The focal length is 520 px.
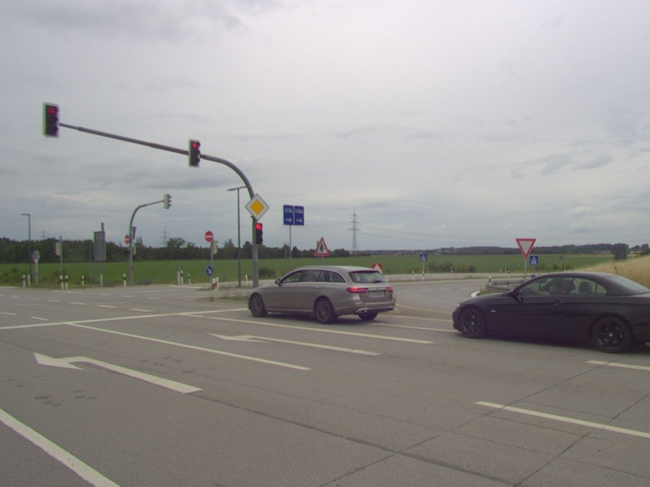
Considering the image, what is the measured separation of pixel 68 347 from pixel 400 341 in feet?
20.6

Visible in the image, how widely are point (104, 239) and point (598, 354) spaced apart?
42.0 meters

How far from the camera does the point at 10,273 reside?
62.9 meters

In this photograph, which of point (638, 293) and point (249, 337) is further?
point (249, 337)

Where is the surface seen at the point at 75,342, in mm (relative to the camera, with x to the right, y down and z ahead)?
(-4937, 1933, 11006)

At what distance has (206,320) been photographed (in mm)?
15298

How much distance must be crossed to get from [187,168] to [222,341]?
459 inches

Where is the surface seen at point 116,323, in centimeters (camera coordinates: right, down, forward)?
(-565, 213, 1499)

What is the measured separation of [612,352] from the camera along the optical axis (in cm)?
834

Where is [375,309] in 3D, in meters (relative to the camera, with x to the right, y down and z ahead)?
(1.32, 1.65, 13.34)

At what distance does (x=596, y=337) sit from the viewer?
8.77 m

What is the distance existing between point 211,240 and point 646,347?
31209mm

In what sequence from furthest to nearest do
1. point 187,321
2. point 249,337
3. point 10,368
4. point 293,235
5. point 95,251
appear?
point 95,251 > point 293,235 > point 187,321 > point 249,337 > point 10,368

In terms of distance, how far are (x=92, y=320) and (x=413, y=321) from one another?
9.47 m

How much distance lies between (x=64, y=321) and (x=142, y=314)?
254 cm

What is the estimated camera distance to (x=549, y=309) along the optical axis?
9190mm

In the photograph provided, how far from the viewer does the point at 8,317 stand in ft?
56.0

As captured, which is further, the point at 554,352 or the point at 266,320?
the point at 266,320

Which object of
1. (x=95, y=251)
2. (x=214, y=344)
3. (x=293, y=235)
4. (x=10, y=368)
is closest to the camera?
(x=10, y=368)

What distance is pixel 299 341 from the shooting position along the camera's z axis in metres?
10.5

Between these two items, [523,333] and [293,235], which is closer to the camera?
[523,333]

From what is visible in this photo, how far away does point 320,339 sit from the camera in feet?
34.4

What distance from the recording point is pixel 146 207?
4178 cm
